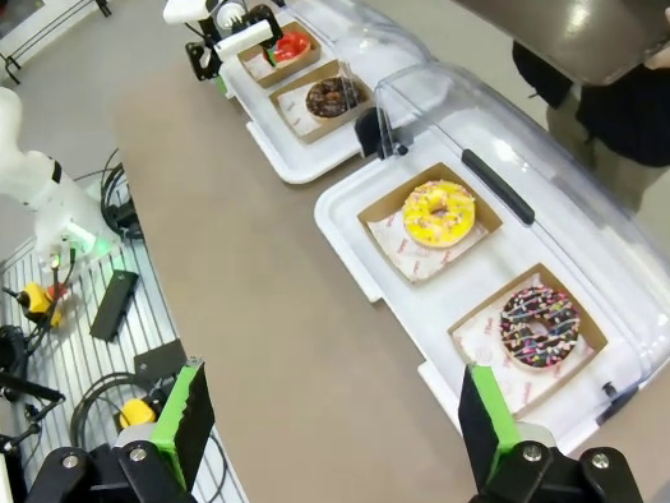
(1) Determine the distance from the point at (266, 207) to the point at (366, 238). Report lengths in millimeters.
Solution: 177
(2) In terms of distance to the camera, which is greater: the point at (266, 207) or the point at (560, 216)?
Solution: point at (266, 207)
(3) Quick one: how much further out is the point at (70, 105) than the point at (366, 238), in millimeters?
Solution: 1964
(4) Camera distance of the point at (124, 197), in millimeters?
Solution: 978
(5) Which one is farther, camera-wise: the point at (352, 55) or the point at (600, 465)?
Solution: point at (352, 55)
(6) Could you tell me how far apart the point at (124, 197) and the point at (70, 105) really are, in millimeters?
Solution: 2181
